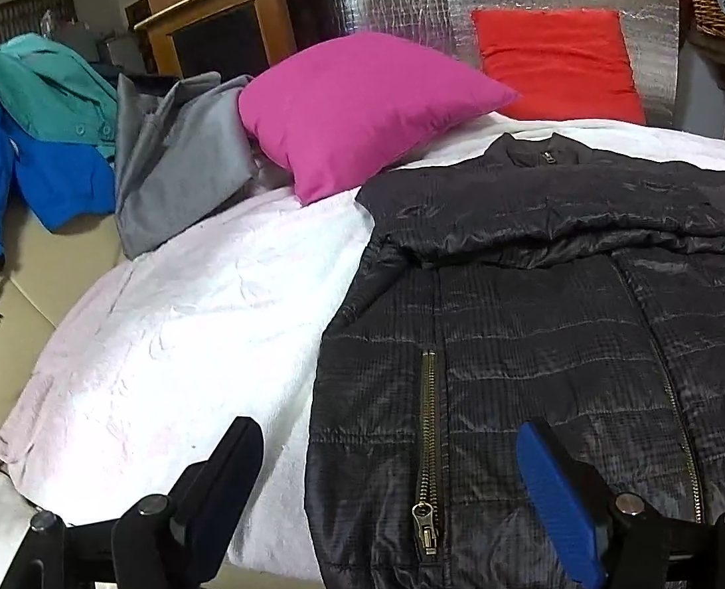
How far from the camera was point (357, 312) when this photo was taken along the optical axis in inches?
12.90

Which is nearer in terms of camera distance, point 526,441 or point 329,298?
point 526,441

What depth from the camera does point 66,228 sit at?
501 mm

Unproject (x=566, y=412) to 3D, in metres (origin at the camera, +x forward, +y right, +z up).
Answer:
(0.218, 0.124, -0.071)

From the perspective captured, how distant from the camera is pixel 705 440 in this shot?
0.17 metres

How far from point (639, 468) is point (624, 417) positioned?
3.5cm

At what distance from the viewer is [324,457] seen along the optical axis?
0.779ft

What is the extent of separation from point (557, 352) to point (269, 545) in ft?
0.78

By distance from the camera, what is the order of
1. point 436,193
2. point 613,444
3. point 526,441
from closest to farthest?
1. point 526,441
2. point 613,444
3. point 436,193

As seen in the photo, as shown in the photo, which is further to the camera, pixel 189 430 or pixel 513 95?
pixel 513 95

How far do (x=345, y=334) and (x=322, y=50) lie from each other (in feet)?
1.94

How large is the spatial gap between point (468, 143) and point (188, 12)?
32.90 inches

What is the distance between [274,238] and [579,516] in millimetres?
495

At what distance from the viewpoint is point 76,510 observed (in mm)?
279

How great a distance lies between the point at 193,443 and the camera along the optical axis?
29.7cm

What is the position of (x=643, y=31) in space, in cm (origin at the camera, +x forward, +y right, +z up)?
(75.0, 76.1, 75.2)

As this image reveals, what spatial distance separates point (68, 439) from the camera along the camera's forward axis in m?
0.34

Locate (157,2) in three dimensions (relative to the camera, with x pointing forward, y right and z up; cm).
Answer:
(81.0, -58.6, 82.0)

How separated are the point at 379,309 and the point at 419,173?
0.28m

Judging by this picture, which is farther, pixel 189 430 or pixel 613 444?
pixel 189 430

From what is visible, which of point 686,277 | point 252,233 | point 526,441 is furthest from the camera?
point 252,233

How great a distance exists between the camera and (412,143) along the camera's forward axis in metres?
0.58

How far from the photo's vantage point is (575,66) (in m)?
0.78
